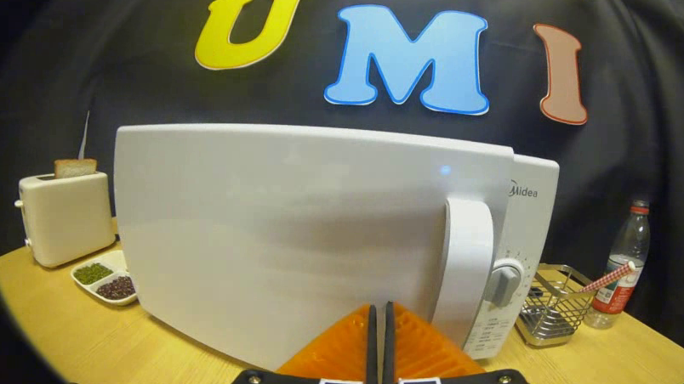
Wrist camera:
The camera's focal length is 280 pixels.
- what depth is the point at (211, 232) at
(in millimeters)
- around 172 millimeters
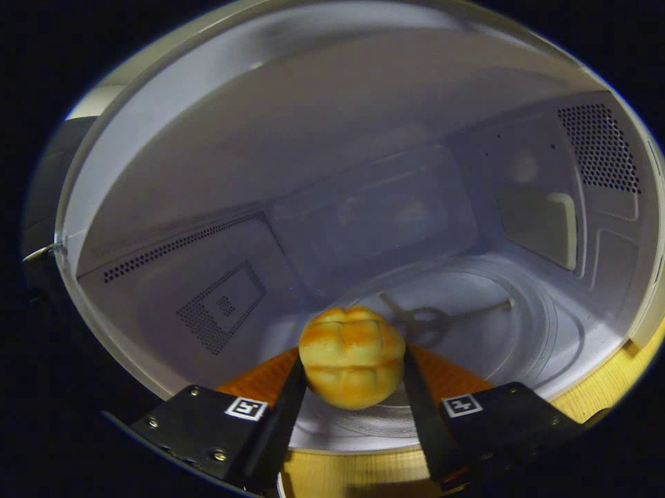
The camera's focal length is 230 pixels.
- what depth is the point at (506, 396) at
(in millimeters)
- around 51 millimeters
